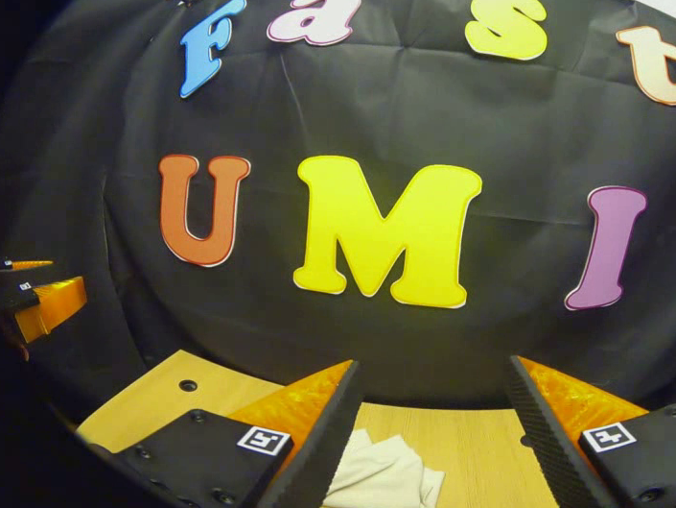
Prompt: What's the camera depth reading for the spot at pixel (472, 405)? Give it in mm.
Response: 650 mm.

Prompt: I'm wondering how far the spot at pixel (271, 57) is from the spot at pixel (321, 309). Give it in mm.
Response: 658 mm.

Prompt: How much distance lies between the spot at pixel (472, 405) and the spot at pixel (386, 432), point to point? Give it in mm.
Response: 235 mm.

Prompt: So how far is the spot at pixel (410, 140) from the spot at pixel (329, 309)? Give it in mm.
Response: 437 mm.

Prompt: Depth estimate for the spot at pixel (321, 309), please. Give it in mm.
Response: 678 mm.

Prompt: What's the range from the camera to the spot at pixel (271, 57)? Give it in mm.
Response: 568 mm.

